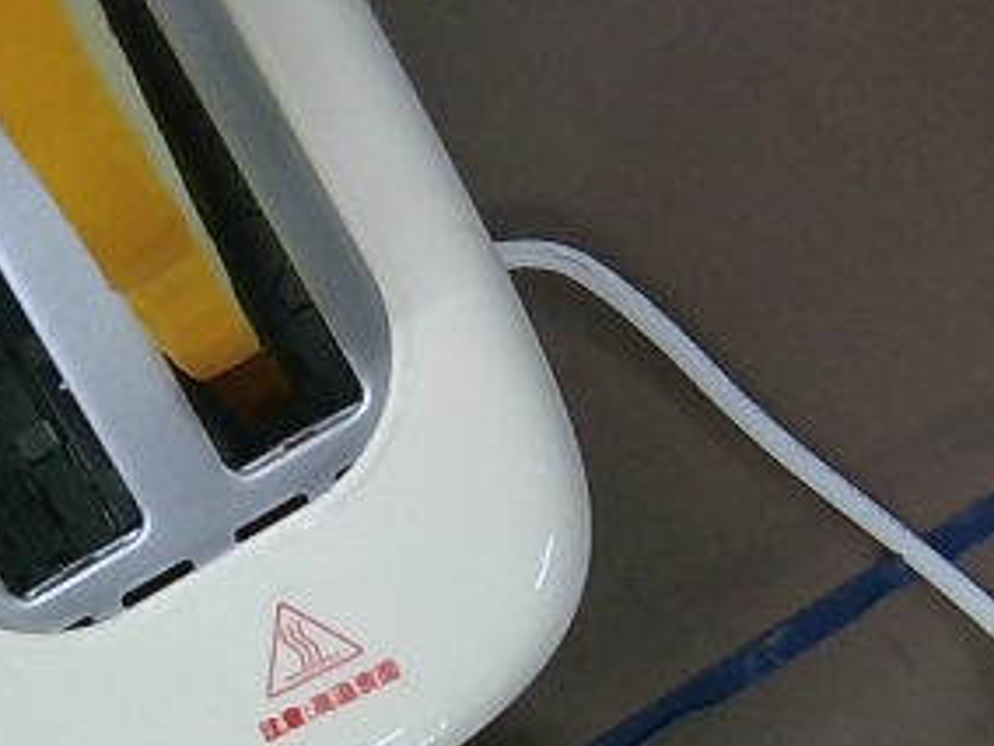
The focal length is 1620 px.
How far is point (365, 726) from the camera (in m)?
0.270
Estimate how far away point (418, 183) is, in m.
0.262
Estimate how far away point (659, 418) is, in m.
0.421
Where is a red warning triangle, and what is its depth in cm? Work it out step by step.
Position in the image: (306, 646)
Edge pixels: (270, 648), (357, 656)
Size in the image = sqrt((357 - 270)^2 + (656 - 648)^2) = 87 px
Real size: about 1.4 cm
Distance from the camera = focal length * real size / size in the image = 1620 * 1.4 / 87 = 26.1 cm
